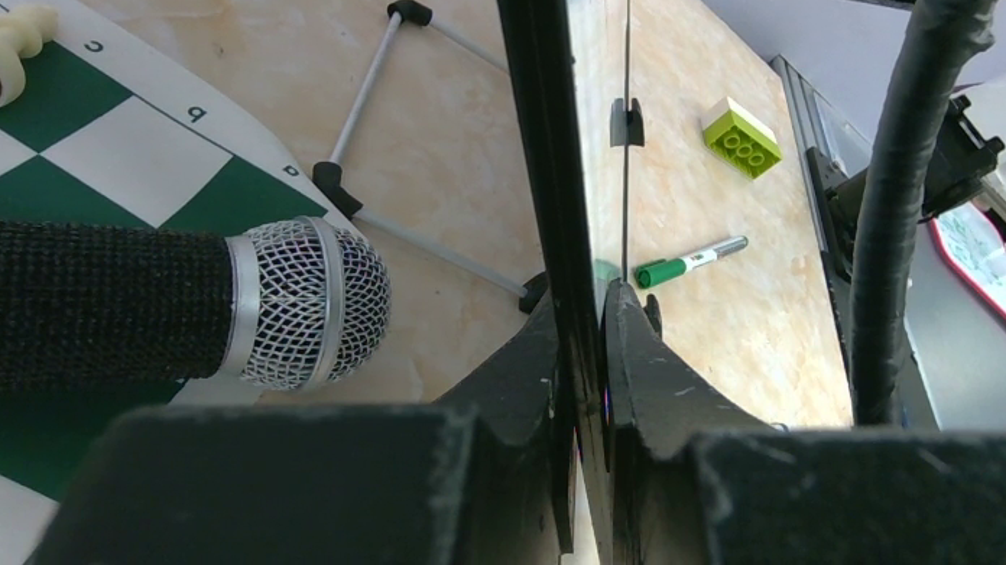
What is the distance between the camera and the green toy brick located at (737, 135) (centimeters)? Maybe 52.7 centimeters.
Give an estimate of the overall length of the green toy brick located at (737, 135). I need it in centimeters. Best guess, 7.3 centimeters.
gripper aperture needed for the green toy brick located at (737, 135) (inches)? 1.7 inches, roughly.
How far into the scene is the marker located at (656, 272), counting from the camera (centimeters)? Roughly 35.8 centimeters.
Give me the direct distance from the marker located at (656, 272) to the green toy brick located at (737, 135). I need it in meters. Approximately 0.215 meters.
